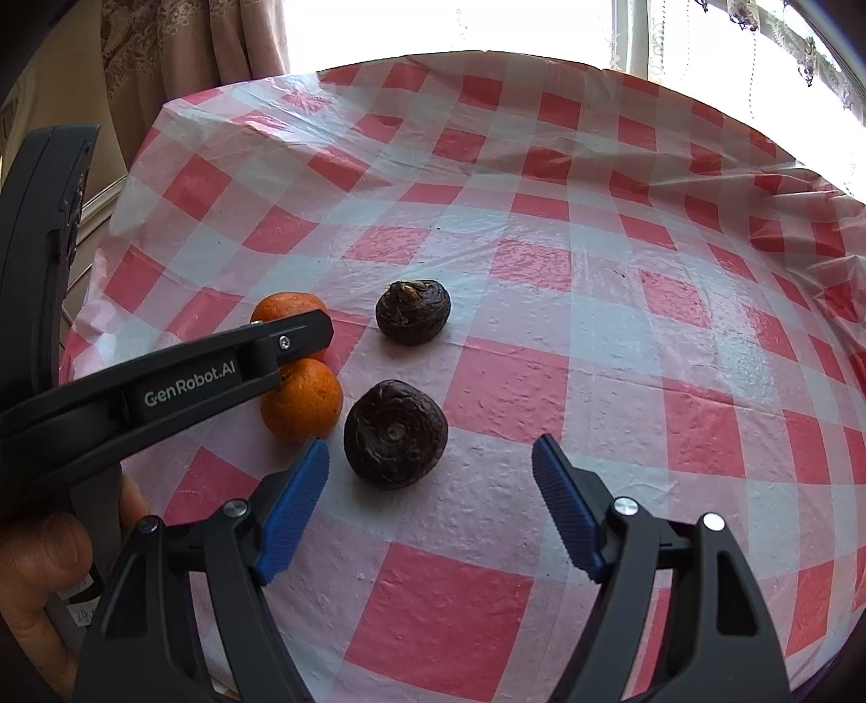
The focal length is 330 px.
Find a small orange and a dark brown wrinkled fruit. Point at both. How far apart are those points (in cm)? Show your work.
Small orange: pixel (304, 406), depth ≈ 12.6 cm
Dark brown wrinkled fruit: pixel (395, 433), depth ≈ 12.2 cm
Difference in the image plane ≈ 3.8 cm
Depth difference = 12.6 - 12.2 = 0.4 cm
Total distance = sqrt(difference in the image plane^2 + depth difference^2) = sqrt(3.8^2 + 0.4^2) = 3.8 cm
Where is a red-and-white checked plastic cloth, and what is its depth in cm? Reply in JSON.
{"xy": [656, 289], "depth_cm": 20.3}
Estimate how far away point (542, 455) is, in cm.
10.5
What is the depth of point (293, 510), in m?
0.082
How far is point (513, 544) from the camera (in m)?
0.110
